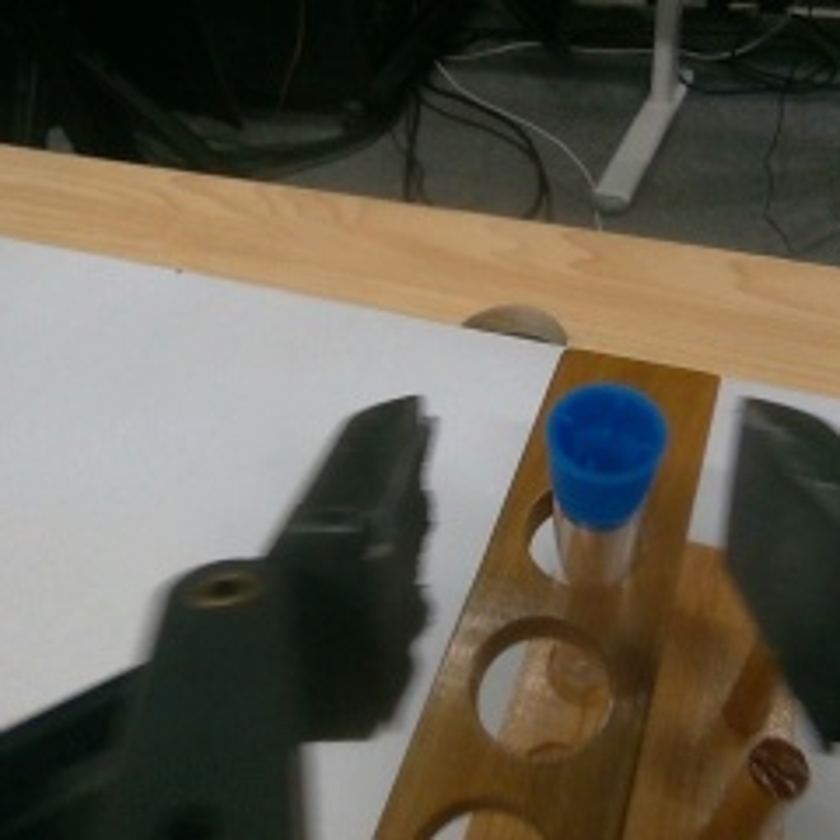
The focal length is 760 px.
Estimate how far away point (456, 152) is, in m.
1.575
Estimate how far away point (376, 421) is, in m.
0.095
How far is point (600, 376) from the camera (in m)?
0.165
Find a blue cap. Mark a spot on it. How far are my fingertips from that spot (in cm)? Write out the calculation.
Where the fingertips would meet: pixel (562, 463), depth ≈ 11.2 cm
Blue cap: pixel (603, 428), depth ≈ 10.6 cm
Forward = object depth - fingertip depth = 10.6 - 11.2 = -0.6 cm
Right of the fingertips ≈ 0.5 cm
Down from the fingertips ≈ -0.5 cm
Straight-line distance = sqrt(forward^2 + right^2 + down^2) = sqrt((-0.6)^2 + 0.5^2 + (-0.5)^2) = 0.9 cm
